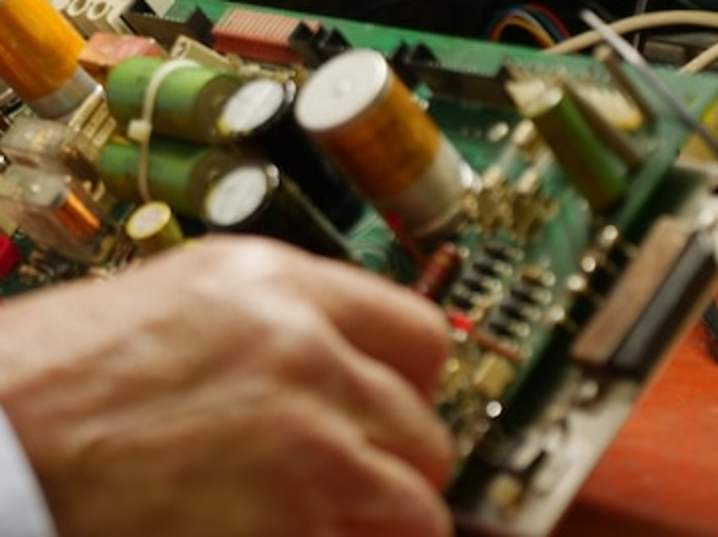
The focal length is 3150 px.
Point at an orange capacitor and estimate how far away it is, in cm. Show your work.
Location: (385, 141)
Edge pixels: (320, 67), (451, 222)
Size in pixels = sqrt((451 - 320)^2 + (222 - 67)^2) = 203 px
Physical size ≈ 6.2 cm
Depth = focal length * physical size / size in pixels = 3150 * 6.2 / 203 = 96.2 cm
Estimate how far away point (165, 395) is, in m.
0.887
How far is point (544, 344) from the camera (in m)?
0.943
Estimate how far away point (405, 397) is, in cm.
90.3
